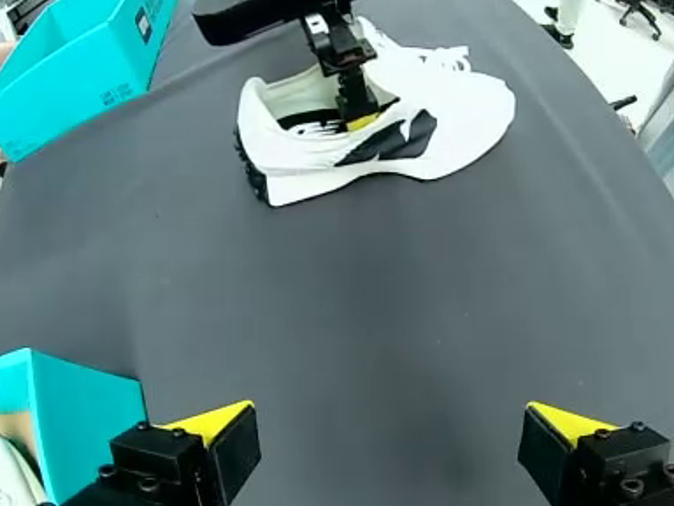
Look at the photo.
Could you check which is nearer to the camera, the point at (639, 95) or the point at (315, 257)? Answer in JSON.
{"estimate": "point at (315, 257)"}
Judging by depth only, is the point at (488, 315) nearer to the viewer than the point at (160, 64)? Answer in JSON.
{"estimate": true}
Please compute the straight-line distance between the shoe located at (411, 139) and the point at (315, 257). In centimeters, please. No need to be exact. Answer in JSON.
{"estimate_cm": 14}
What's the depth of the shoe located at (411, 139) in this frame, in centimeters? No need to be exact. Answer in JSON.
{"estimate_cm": 32}
